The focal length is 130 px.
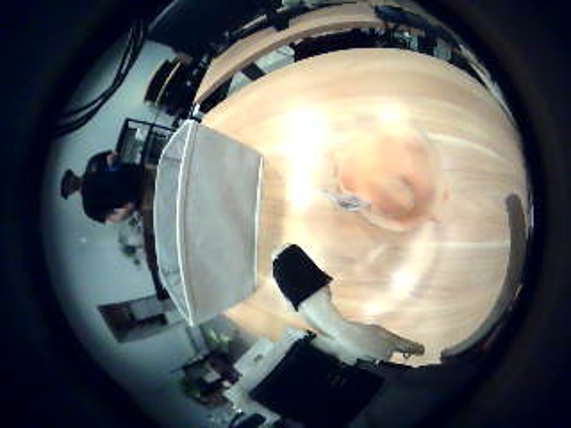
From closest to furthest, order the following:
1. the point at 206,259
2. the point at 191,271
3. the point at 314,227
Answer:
the point at 191,271, the point at 206,259, the point at 314,227

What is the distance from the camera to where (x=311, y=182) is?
22.0 cm

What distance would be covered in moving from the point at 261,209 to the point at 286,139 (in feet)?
0.487

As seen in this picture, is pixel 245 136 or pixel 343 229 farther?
pixel 245 136

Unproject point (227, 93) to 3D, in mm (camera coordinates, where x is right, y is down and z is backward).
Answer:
(-997, -2090, -1803)

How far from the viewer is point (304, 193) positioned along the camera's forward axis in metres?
0.226

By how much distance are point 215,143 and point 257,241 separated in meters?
0.201

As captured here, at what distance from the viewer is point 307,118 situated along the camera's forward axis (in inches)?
8.77

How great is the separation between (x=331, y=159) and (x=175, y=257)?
0.448m

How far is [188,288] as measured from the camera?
0.480 feet

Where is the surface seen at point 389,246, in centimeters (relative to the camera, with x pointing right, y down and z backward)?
(14.9, 5.1, -15.5)

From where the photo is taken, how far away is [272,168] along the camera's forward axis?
0.863ft

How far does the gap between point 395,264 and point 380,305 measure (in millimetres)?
72

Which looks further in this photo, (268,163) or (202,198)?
(268,163)

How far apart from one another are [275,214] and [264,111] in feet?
0.825

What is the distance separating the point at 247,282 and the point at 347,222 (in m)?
0.225

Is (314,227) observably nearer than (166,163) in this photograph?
Yes

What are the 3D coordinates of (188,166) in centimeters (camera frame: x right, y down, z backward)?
(-12.2, -5.6, -14.6)

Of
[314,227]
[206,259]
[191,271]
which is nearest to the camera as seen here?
[191,271]

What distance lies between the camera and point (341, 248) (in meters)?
0.192

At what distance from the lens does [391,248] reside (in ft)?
0.503

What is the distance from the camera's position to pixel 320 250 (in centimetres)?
21.0

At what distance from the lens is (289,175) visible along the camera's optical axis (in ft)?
0.792
